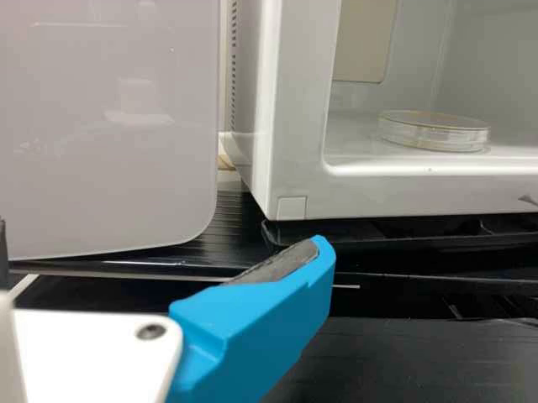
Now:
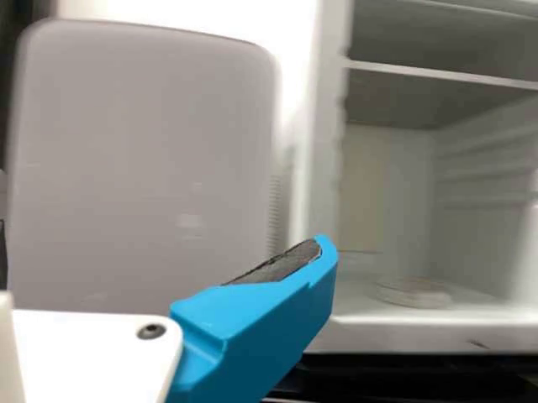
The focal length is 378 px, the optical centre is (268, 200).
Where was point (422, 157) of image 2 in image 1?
out of view
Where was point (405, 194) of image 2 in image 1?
out of view
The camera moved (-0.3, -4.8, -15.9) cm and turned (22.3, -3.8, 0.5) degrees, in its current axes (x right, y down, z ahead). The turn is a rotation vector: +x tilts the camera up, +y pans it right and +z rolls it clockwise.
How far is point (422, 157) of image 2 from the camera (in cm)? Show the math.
In image 1: out of view, so can't triangulate
Depth by eye ≈ 57.2 cm
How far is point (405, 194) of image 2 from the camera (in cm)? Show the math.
In image 1: out of view, so can't triangulate
Depth by eye ≈ 57.5 cm
